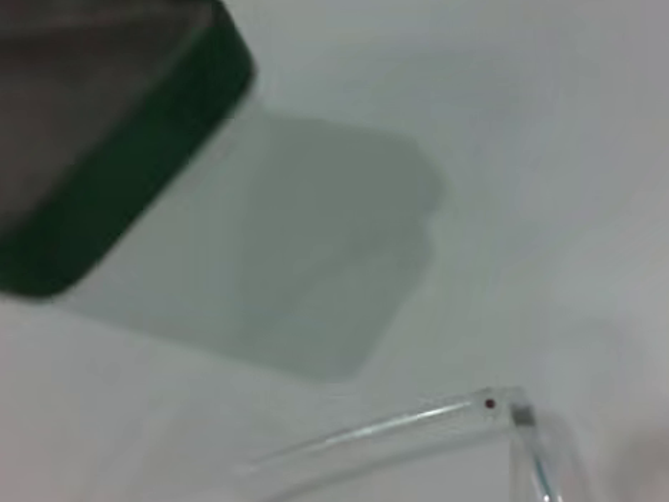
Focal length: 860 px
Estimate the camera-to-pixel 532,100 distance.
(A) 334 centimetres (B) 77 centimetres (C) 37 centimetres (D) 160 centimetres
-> (C)
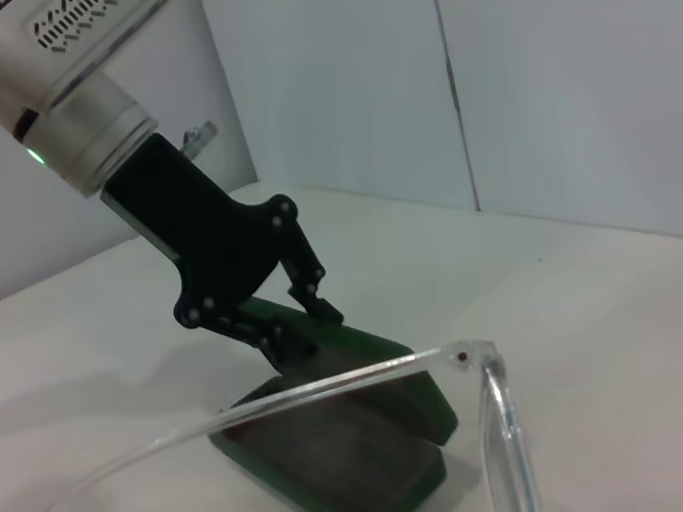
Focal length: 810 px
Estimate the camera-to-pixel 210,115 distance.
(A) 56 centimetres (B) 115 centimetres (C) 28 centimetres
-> (B)
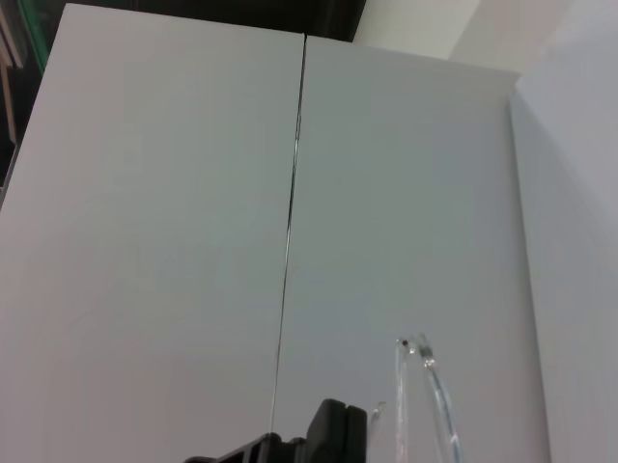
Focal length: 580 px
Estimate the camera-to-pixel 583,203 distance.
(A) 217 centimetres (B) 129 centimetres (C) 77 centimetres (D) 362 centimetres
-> (C)
